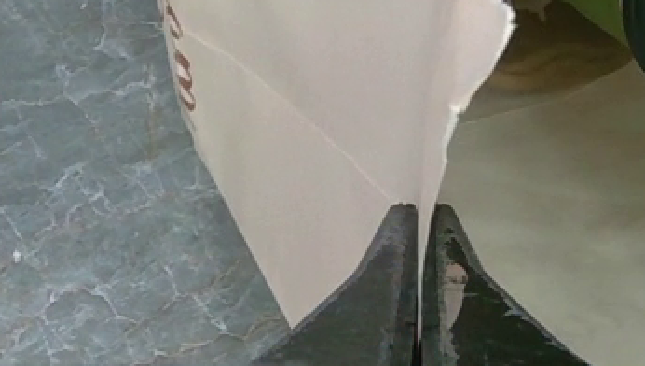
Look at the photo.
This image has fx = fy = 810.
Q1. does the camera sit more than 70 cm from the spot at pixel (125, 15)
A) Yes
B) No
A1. B) No

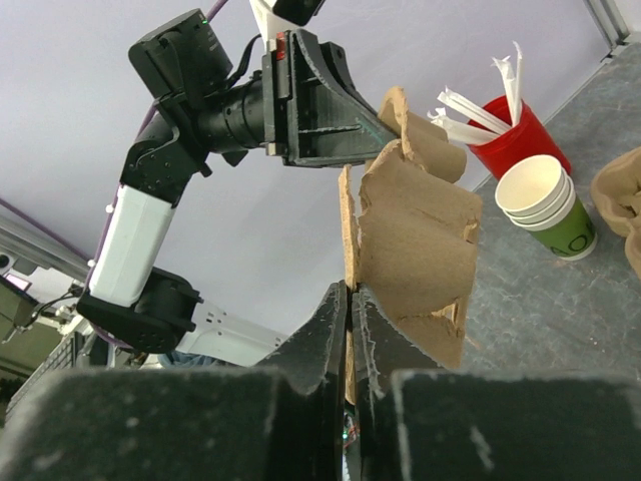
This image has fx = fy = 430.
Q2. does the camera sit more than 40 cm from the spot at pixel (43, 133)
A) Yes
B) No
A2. A) Yes

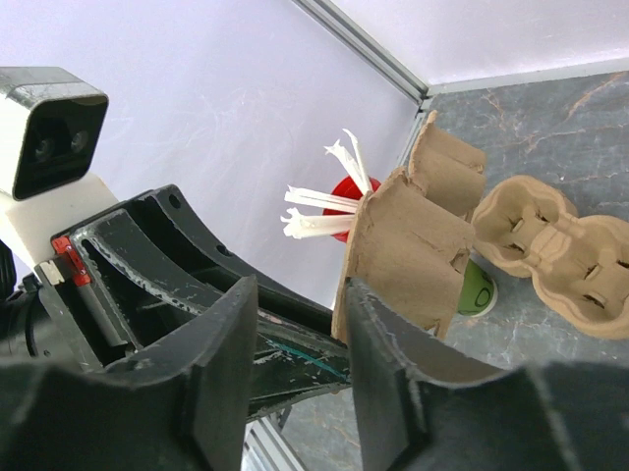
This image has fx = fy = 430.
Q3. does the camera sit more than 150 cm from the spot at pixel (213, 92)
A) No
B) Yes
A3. A) No

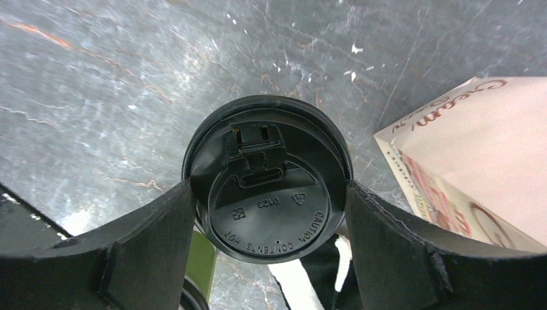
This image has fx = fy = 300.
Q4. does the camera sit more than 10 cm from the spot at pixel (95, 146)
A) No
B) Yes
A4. B) Yes

